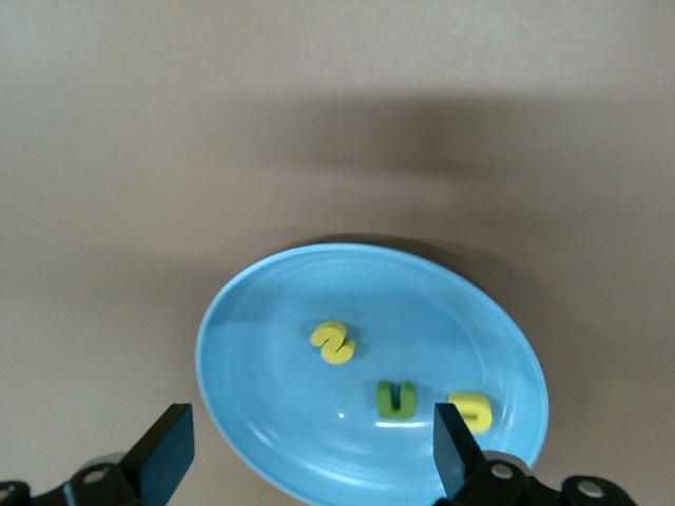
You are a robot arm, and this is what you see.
Tell me the distance from the viewpoint to the point at (266, 179). I need it in mm. Roughly is fine. Just the number. -> 211
Tell me the distance from the viewpoint to the point at (52, 312). I need it in mm. Roughly is fine. Just the number. -> 290
Tell me the distance from the viewpoint to the point at (644, 187). I need it in mm. Roughly is fine. Just the number. -> 173
Tell me the distance from the viewpoint to the point at (499, 214). I need it in mm. Roughly is fine. Just the number. -> 192
Tell me the distance from the viewpoint to the point at (620, 34). I need it in mm. Roughly is fine. Just the number. -> 154
Tell me the distance from the viewpoint to the point at (102, 313). I need it in mm. Roughly is fine. Just the number. -> 279
Determine whether the point at (2, 287) is positioned at a distance of less than 400mm from the camera. -> Yes
need distance the point at (620, 34) to the point at (2, 287)
I need it in mm. Roughly is fine. Just the number. -> 389
